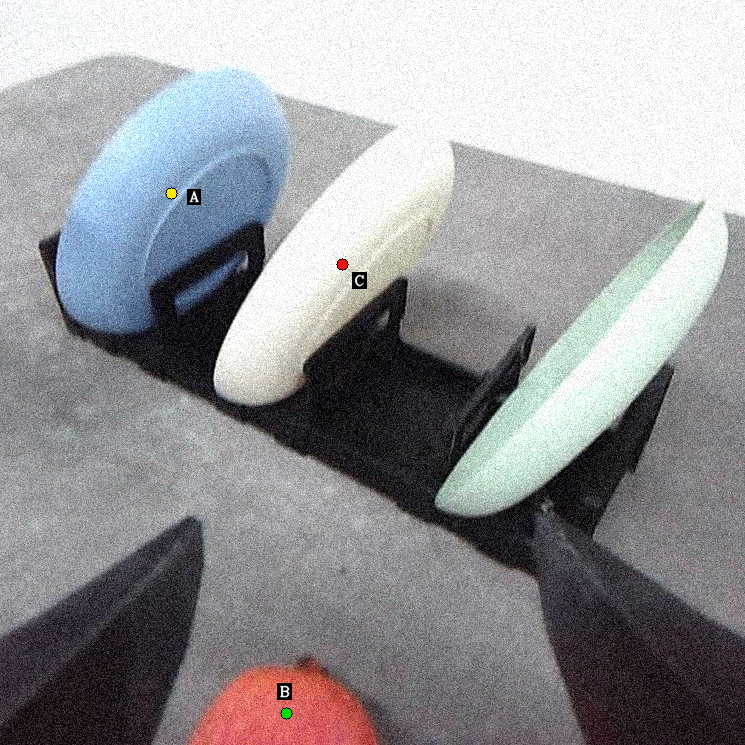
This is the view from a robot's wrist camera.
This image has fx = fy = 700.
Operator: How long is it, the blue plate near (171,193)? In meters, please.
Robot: About 0.181 m.
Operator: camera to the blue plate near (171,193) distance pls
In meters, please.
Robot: Roughly 0.399 m from the viewpoint.
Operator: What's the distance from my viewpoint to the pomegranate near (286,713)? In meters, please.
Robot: 0.255 m from the camera.
